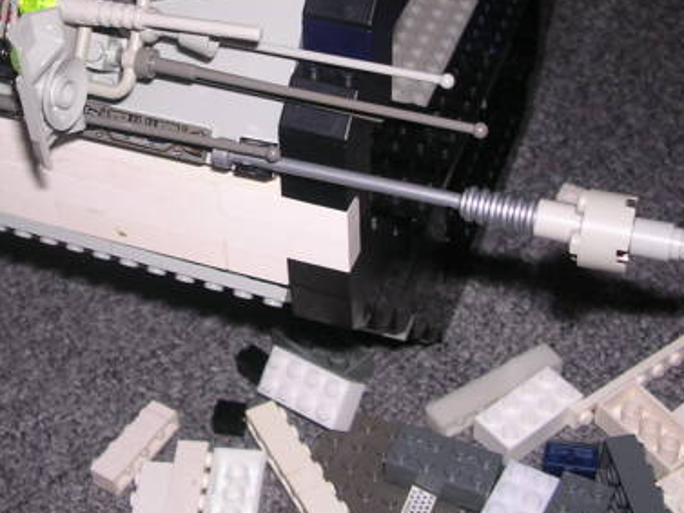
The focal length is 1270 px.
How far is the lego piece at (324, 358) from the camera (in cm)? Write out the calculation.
Edge pixels: (272, 339), (375, 369)
Physical size ≈ 3.7 cm
Apparent size = sqrt((375 - 272)^2 + (369 - 339)^2) = 107 px
Distance = focal length * physical size / apparent size = 1270 * 3.7 / 107 = 43.9 cm
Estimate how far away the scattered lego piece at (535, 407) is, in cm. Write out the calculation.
Edge pixels: (485, 446), (571, 383)
Physical size ≈ 3.4 cm
Apparent size = sqrt((571 - 485)^2 + (446 - 383)^2) = 107 px
Distance = focal length * physical size / apparent size = 1270 * 3.4 / 107 = 40.4 cm
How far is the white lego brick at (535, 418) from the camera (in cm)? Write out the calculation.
Edge pixels: (485, 446), (571, 383)
Physical size ≈ 3.4 cm
Apparent size = sqrt((571 - 485)^2 + (446 - 383)^2) = 107 px
Distance = focal length * physical size / apparent size = 1270 * 3.4 / 107 = 40.4 cm
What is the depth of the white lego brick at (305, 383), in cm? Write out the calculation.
Edge pixels: (263, 368), (357, 411)
Physical size ≈ 3.4 cm
Apparent size = sqrt((357 - 263)^2 + (411 - 368)^2) = 103 px
Distance = focal length * physical size / apparent size = 1270 * 3.4 / 103 = 41.9 cm
